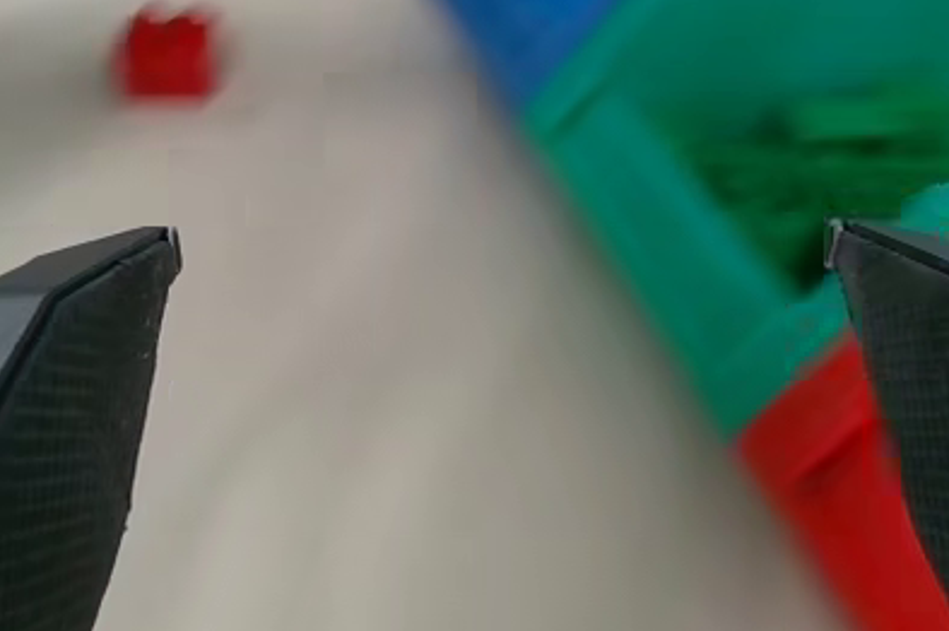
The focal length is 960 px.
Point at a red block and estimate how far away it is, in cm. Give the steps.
Location: (167, 54)
Endpoints: (112, 54), (220, 54)
Size in the image = 220 - 112 = 108 px
Actual size ~ 3.6 cm
Depth = focal length * actual size / size in the image = 960 * 3.6 / 108 = 32.0 cm
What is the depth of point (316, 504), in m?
0.203
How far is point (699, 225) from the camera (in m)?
0.218
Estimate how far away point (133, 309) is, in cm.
8.5
